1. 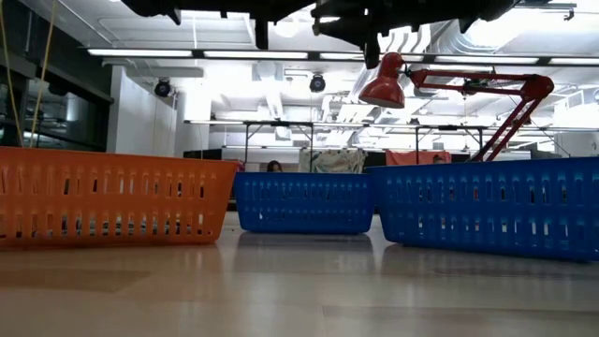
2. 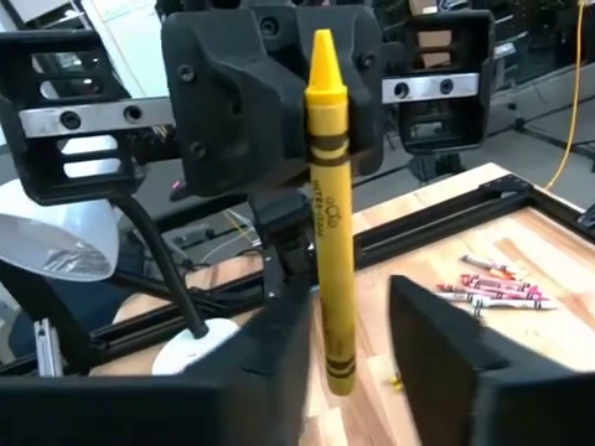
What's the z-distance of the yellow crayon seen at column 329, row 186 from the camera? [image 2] I'd say 9.0 cm.
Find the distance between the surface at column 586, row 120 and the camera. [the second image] Approximately 257.8 cm.
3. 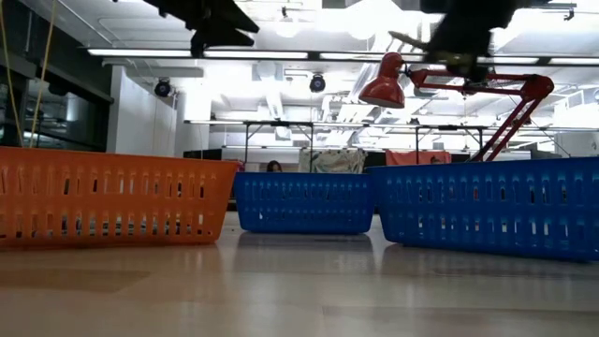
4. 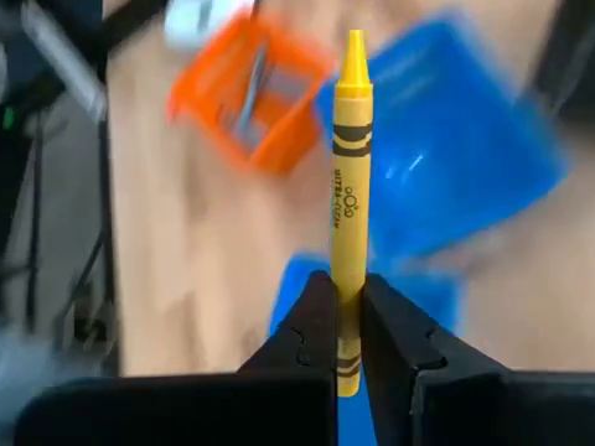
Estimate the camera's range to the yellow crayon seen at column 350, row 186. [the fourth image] About 8.4 cm from the camera.
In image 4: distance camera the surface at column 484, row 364 That's 5.9 cm.
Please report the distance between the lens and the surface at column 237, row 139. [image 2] I'd estimate 13.8 cm.
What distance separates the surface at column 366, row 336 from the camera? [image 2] Estimated at 48.8 cm.
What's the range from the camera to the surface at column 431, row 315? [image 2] Roughly 7.7 cm from the viewpoint.
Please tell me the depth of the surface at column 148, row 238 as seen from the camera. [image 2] 50.0 cm from the camera.
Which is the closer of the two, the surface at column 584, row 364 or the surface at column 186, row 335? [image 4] It's the surface at column 584, row 364.
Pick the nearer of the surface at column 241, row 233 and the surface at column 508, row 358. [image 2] The surface at column 508, row 358 sits closer.
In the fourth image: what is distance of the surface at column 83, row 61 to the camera The depth is 59.1 cm.
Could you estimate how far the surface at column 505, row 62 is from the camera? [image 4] Somewhere near 30.4 cm.
